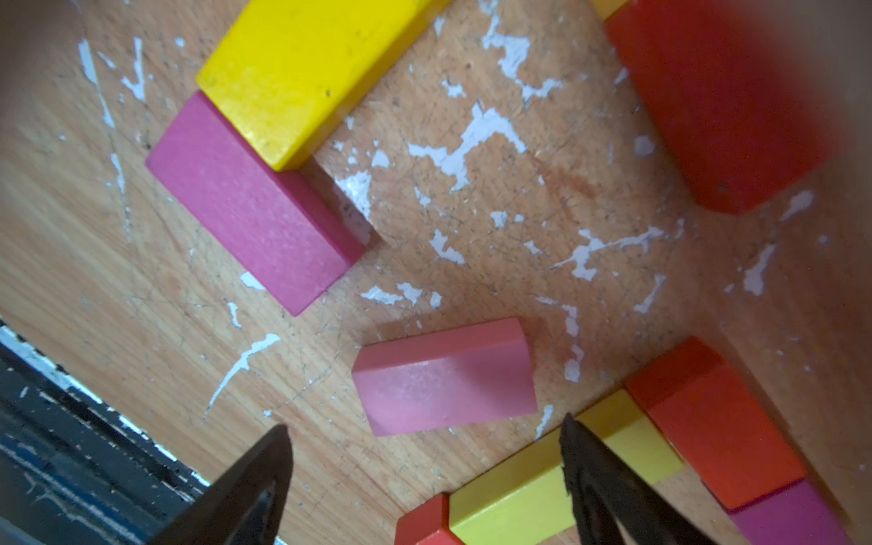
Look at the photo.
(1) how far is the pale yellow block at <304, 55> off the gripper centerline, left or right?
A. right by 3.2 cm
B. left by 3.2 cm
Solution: B.
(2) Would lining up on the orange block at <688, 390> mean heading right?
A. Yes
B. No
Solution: A.
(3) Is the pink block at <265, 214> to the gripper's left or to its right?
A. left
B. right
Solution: A.
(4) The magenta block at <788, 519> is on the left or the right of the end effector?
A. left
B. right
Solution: B.
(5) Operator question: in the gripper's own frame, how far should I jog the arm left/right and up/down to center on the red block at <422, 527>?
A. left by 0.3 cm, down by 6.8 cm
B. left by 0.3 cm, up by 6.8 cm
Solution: A.
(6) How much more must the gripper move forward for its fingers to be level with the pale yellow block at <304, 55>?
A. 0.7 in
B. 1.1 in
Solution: B.
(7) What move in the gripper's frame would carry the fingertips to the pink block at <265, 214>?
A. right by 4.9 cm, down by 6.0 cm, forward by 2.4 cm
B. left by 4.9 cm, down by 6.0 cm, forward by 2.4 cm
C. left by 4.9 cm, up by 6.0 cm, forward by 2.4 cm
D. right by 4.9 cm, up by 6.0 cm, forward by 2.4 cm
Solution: C.
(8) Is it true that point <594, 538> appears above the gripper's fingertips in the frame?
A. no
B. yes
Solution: A.
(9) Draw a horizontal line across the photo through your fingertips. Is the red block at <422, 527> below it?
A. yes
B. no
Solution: A.
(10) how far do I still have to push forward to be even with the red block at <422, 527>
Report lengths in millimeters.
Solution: 10 mm
